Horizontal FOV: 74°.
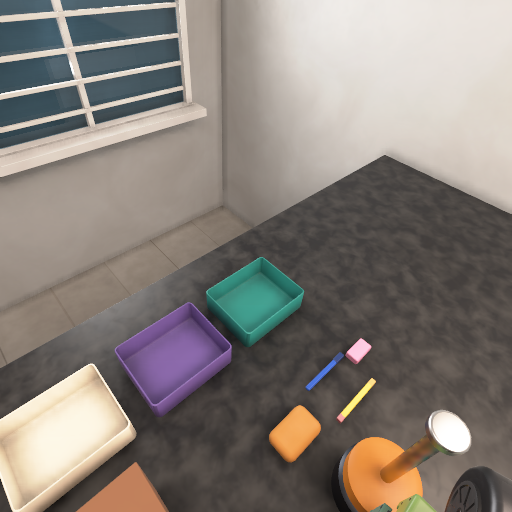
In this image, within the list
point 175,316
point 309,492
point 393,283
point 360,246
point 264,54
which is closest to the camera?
point 309,492

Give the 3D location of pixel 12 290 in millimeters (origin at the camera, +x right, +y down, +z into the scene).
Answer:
(-1282, 182, 1778)

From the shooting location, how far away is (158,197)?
2101mm

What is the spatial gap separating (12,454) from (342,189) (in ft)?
3.66

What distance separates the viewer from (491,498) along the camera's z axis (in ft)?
0.80

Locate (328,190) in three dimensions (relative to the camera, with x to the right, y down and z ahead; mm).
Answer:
(256, -231, 1193)

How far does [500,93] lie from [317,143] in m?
0.75

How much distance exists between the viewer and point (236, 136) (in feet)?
6.79

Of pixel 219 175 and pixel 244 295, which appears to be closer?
pixel 244 295

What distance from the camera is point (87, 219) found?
184.7cm

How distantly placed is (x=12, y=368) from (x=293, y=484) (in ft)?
1.92

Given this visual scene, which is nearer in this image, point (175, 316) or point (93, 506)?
point (93, 506)

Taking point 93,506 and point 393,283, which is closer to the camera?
point 93,506

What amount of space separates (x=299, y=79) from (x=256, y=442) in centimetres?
149.2

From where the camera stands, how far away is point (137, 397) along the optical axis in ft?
2.14

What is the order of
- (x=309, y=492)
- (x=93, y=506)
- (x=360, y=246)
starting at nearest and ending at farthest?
(x=93, y=506), (x=309, y=492), (x=360, y=246)

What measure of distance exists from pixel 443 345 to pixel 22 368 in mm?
906

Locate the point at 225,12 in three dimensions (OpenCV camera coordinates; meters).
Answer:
(-0.153, -1.218, 1.688)

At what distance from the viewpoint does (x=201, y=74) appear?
1.83 meters

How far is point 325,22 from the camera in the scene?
1.33 meters

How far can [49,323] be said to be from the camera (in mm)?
1766

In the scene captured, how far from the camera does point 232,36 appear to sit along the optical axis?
1.73 meters

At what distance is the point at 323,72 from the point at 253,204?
98.2 centimetres
